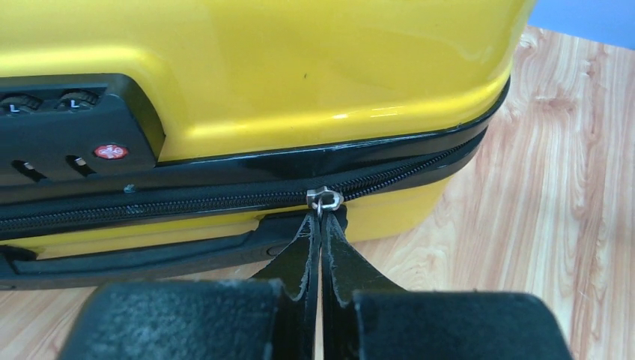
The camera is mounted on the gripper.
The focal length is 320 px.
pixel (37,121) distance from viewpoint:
9.3 centimeters.
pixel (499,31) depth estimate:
11.6 centimeters.
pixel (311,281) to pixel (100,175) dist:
9.5 centimeters.
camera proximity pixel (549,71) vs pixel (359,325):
Pixel (359,325).
